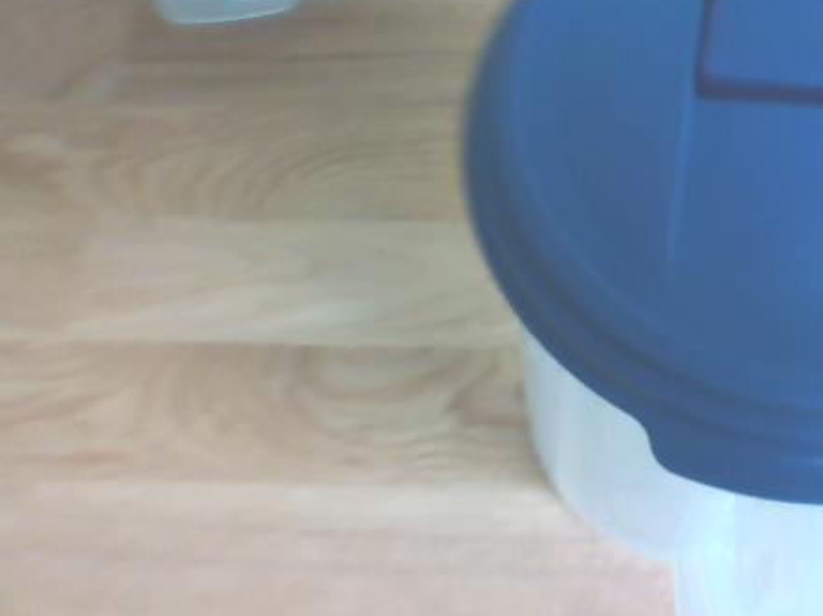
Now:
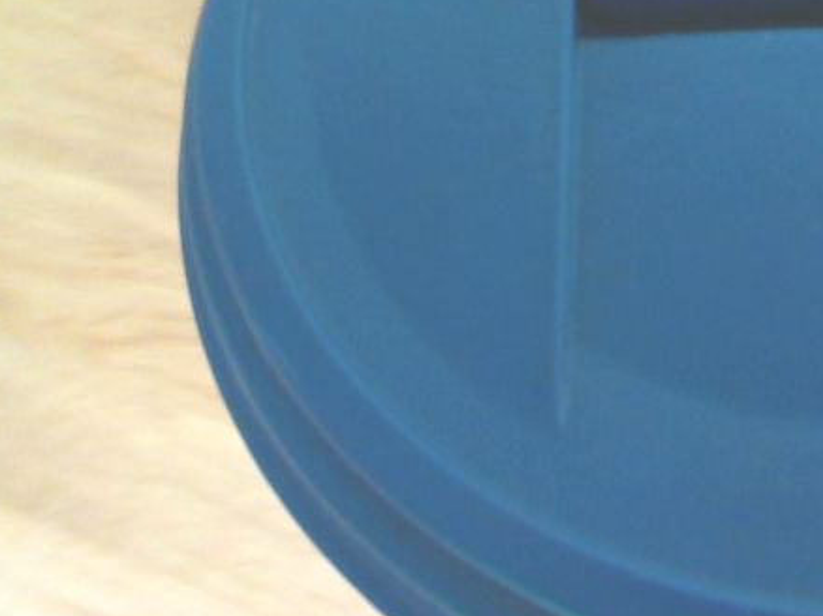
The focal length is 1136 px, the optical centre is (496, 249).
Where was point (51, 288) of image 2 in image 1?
out of view
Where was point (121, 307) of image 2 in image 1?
out of view
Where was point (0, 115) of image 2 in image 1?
out of view
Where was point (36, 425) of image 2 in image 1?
out of view
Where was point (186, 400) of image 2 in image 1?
[27, 489]
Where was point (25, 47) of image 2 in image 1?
out of view
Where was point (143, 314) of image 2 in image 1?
out of view
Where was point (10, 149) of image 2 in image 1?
out of view
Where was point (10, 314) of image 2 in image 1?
out of view
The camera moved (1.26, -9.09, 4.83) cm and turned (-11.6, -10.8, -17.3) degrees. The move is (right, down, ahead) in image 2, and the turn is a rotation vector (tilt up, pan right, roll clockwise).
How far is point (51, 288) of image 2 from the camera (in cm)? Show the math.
Match in image 1: out of view, so can't triangulate
Depth ≈ 39.7 cm
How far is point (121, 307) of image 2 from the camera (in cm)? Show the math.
Match in image 1: out of view, so can't triangulate
Depth ≈ 39.3 cm
